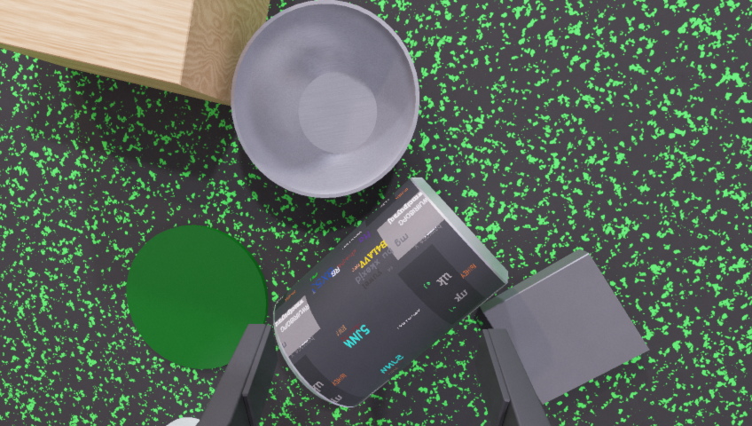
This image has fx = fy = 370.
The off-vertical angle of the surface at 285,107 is 47 deg.
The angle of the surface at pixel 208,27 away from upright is 0 deg.
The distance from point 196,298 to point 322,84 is 17 centimetres.
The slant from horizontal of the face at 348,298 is 23 deg.
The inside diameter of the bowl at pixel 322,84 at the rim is 10 centimetres.
